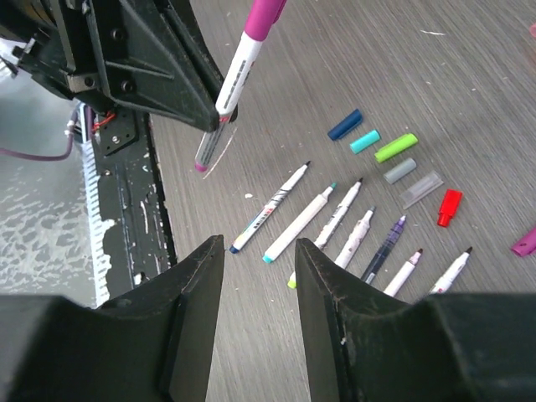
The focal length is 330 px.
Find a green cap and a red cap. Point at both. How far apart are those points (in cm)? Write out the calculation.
Green cap: pixel (403, 142), depth ≈ 32.6 cm
Red cap: pixel (453, 197), depth ≈ 29.4 cm
Offset in the image plane ≈ 6.4 cm
Depth offset = 32.6 − 29.4 = 3.2 cm
Distance = √(offset in the image plane² + depth offset²) = √(6.4² + 3.2²) = 7.2 cm
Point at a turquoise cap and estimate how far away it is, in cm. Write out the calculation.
Position in the image: (369, 138)
Edge pixels: (352, 149), (378, 133)
Apparent size = √((378 − 352)² + (149 − 133)²) = 31 px
Physical size ≈ 3.1 cm
Depth = focal length × physical size / apparent size = 330 × 3.1 / 31 = 33.0 cm
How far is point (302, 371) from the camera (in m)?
0.317
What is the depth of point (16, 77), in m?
0.706
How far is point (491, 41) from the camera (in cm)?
32.6
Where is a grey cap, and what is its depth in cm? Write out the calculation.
Position in the image: (408, 165)
Edge pixels: (386, 180), (414, 161)
Apparent size = √((414 − 386)² + (180 − 161)²) = 34 px
Physical size ≈ 3.2 cm
Depth = focal length × physical size / apparent size = 330 × 3.2 / 34 = 31.1 cm
